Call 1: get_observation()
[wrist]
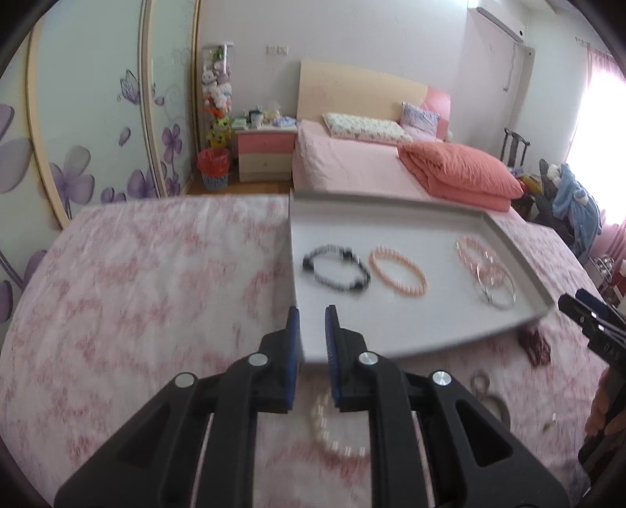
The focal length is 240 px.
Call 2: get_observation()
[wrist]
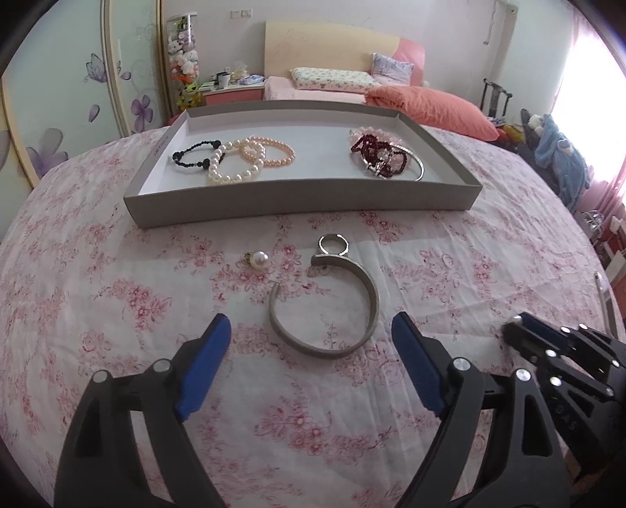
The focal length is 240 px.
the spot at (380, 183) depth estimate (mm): 172
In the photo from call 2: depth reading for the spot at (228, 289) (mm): 143
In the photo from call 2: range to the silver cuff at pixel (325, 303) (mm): 144
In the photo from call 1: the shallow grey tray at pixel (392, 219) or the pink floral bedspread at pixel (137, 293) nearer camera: pink floral bedspread
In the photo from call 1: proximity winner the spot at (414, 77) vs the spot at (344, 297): spot at (344, 297)
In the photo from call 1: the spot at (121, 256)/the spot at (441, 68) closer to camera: spot at (121, 256)
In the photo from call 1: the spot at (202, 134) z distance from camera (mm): 1745
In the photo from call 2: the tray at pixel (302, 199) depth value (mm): 175
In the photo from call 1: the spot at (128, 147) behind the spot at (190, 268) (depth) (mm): 618
